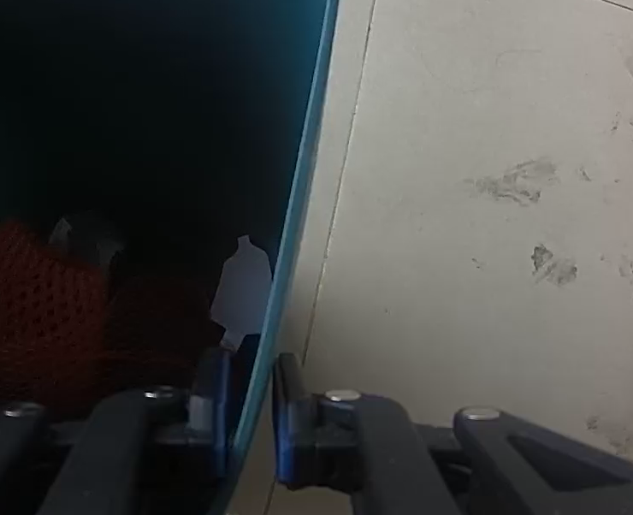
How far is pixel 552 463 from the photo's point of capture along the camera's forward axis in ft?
0.269

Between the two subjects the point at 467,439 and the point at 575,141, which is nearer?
the point at 467,439

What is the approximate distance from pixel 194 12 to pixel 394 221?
0.263 meters

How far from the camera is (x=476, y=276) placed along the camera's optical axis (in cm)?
43.9

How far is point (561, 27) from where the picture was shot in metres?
0.534

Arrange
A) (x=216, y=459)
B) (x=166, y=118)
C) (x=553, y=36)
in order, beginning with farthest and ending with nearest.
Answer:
(x=553, y=36) > (x=166, y=118) > (x=216, y=459)

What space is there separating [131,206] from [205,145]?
0.079 metres

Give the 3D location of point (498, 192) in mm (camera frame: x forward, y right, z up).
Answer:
(464, 137, 47)

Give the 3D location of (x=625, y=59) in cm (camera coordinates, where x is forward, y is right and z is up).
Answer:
(53.0, 29.4, 18.0)

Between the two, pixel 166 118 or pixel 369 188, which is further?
pixel 369 188

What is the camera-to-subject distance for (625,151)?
19.30 inches

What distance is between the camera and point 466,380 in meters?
0.412

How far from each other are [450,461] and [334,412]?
2.1 centimetres

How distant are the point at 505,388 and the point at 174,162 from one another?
26.1cm

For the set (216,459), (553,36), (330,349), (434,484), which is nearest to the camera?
(434,484)

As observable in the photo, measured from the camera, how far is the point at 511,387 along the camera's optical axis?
41.2 cm

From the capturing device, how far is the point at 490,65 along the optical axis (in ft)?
1.666

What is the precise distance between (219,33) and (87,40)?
0.061 m

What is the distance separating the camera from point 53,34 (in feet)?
0.766

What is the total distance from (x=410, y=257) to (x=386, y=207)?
0.131 ft

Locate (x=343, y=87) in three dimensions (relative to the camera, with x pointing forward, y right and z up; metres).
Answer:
(0.486, 0.022, 0.132)

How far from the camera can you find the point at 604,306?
0.439 m

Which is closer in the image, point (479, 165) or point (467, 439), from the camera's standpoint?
point (467, 439)
